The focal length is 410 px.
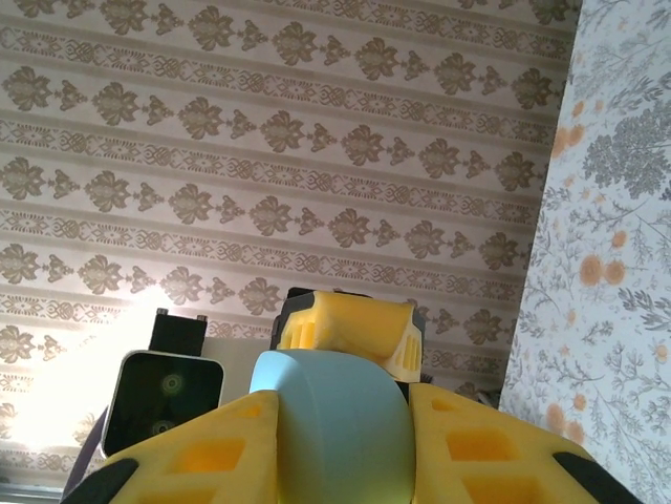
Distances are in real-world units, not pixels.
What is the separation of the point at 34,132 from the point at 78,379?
16.66 inches

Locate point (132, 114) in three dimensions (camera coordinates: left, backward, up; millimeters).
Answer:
(336, -663, 223)

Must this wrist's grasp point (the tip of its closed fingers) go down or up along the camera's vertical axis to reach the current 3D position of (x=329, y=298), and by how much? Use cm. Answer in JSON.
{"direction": "up", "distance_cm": 2.1}

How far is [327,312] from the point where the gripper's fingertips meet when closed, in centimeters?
3.7

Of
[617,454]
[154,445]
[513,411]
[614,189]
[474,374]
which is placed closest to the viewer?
[154,445]

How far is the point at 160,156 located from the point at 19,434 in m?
0.554

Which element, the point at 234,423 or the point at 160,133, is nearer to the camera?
the point at 234,423

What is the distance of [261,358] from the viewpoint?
11.5cm

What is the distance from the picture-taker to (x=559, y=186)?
0.608 meters

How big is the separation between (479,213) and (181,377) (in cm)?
64.7

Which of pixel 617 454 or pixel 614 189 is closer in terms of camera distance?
pixel 617 454

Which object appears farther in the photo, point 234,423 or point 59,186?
point 59,186

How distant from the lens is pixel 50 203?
67.2cm

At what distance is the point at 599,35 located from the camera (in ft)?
1.848

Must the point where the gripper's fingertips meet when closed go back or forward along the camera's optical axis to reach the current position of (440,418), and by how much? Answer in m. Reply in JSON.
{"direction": "back", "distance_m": 0.019}

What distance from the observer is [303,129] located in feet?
2.245

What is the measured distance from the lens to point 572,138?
58.9cm

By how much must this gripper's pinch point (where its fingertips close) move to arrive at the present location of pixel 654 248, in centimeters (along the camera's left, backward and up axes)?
(-33.0, -33.0, 3.9)

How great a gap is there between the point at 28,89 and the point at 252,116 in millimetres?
355

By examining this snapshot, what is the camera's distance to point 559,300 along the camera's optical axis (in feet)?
1.867

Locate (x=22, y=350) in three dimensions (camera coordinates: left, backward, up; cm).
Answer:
(54.7, -70.1, -17.0)

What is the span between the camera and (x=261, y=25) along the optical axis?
0.658 meters

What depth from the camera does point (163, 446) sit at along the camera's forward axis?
0.066 metres

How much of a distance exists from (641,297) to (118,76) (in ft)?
2.578

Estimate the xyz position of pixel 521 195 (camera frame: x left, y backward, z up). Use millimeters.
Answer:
(-324, -722, 99)

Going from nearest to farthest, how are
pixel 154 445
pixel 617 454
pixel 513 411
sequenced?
pixel 154 445, pixel 617 454, pixel 513 411

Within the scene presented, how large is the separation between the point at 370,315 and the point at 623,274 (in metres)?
0.460
